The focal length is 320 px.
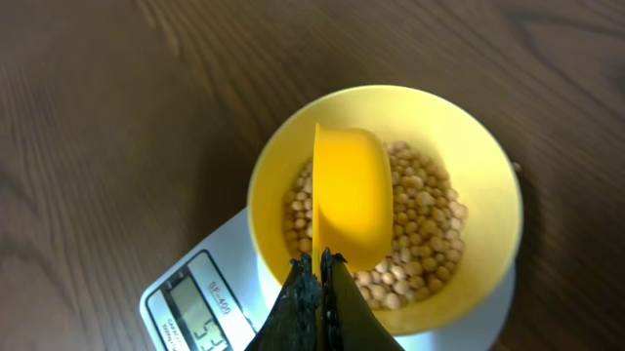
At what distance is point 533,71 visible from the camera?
0.250 metres

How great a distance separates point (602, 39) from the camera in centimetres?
25.1

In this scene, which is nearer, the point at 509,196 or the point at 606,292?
the point at 509,196

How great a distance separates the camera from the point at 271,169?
166mm

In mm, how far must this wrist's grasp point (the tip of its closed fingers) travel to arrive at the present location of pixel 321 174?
40

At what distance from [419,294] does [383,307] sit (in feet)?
0.061

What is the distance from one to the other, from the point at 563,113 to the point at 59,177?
0.422m

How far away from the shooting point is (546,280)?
0.190 metres

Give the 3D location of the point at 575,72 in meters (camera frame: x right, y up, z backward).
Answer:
(0.206, 0.079, -0.243)

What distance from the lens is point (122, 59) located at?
337 mm

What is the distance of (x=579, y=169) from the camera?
214 mm

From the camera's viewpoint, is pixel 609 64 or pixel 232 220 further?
pixel 609 64

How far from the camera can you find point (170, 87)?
1.009ft

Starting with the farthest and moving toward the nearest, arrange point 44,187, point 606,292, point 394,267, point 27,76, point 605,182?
point 27,76 > point 44,187 > point 605,182 > point 606,292 > point 394,267

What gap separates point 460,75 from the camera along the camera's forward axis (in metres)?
0.259

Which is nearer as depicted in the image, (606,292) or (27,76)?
(606,292)

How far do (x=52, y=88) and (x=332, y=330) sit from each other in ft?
1.345

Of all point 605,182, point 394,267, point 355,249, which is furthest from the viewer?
point 605,182

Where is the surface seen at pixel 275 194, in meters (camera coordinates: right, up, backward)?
(-0.018, -0.011, -0.169)

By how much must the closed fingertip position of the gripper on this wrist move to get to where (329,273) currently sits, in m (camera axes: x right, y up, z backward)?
(0.005, 0.009, 0.012)

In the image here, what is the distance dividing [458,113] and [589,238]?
132mm

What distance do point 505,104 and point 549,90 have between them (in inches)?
1.39

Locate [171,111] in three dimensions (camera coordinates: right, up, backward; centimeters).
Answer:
(-12.9, 5.8, -29.5)

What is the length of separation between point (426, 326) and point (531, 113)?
7.66 inches

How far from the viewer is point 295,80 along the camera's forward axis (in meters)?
0.285

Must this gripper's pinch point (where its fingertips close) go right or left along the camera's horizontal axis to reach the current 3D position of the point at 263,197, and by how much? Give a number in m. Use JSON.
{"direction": "left", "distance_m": 0.023}

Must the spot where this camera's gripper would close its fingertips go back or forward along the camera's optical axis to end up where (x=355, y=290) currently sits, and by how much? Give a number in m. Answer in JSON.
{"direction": "back", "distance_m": 0.021}
